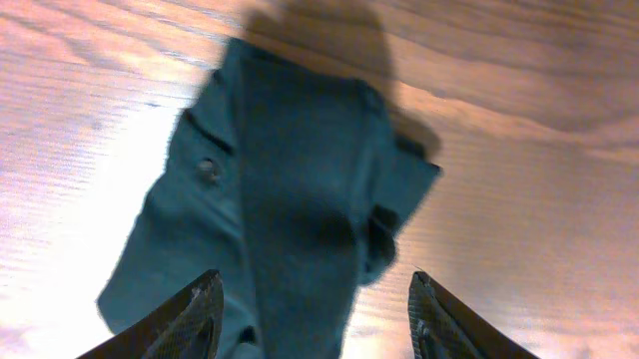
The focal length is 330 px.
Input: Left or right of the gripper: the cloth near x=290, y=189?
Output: left
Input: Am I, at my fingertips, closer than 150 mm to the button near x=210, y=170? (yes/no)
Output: yes
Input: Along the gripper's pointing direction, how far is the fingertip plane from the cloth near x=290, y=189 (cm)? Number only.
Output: 7.0
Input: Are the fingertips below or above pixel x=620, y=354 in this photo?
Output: above
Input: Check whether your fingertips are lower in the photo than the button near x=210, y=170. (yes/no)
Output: yes
